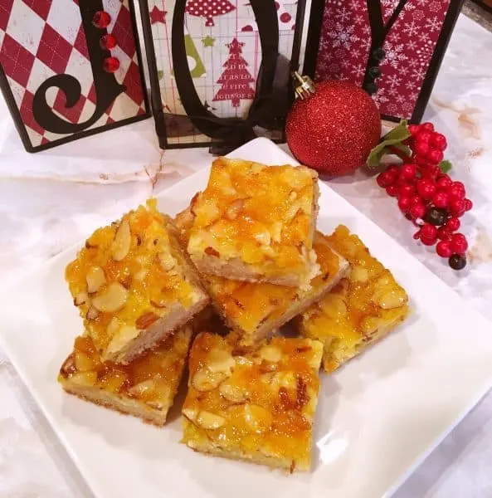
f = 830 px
true width of the stack of bars (inches): 6.1
true width of the green leaf @ (390,142) (inches): 0.7
true width of the red glitter ornament @ (333,127) (inches): 2.3
lens-to-red berry decoration on letter @ (426,187) distance (inches): 17.6
deeper of the stack of bars and the red glitter ornament @ (333,127): red glitter ornament
